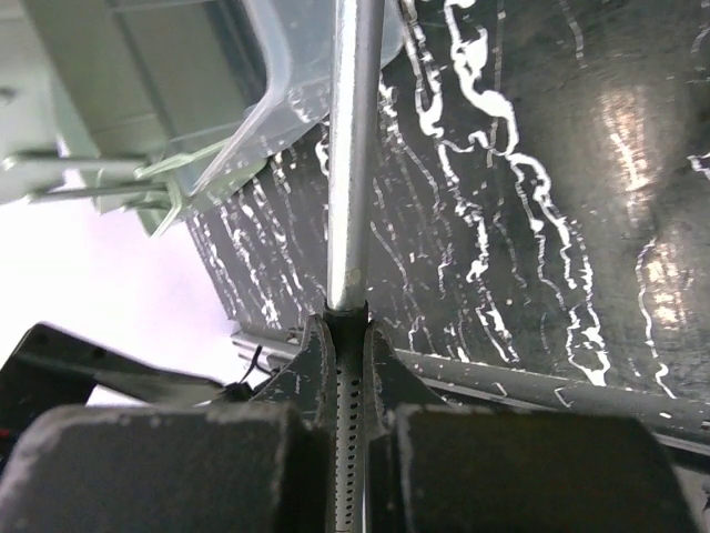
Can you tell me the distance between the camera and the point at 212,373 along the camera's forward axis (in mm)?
885

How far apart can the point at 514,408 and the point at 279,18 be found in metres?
0.29

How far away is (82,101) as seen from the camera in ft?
0.86

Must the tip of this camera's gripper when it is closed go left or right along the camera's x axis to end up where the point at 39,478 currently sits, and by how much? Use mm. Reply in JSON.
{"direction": "left", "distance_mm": 21}

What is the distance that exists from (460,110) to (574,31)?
7.2cm

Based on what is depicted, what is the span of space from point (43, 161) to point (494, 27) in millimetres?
239

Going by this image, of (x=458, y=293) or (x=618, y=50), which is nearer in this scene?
(x=618, y=50)

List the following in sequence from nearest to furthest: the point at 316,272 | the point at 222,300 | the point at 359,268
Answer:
the point at 359,268
the point at 316,272
the point at 222,300

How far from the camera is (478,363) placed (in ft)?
1.08

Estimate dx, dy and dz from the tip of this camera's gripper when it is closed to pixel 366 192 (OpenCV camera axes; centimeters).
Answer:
(0.4, -4.0, -3.4)

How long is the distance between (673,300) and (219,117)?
1.180 ft

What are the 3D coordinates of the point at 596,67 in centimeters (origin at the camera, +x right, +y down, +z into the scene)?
(10.4, -8.9, 18.8)

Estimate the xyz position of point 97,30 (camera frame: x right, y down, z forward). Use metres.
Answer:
(-0.171, -0.157, 0.281)

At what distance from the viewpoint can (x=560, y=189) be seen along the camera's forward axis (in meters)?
0.22

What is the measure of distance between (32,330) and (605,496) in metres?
0.31

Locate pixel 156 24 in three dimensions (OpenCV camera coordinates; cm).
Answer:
(-16.6, -20.2, 35.3)

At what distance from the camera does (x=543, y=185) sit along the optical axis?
230 mm

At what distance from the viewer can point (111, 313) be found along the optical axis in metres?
0.79

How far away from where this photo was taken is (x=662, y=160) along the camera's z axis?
18.3 cm

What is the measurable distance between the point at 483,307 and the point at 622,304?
0.09 m

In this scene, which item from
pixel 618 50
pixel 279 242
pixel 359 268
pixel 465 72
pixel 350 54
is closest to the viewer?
pixel 350 54

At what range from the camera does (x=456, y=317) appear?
32.9 centimetres

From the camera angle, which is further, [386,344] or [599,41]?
[599,41]

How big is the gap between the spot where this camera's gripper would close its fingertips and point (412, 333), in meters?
0.24

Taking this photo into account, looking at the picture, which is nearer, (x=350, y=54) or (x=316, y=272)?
(x=350, y=54)

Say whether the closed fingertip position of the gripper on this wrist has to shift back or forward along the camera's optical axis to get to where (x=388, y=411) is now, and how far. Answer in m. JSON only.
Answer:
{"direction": "back", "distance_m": 0.075}

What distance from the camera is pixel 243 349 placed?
86.4cm
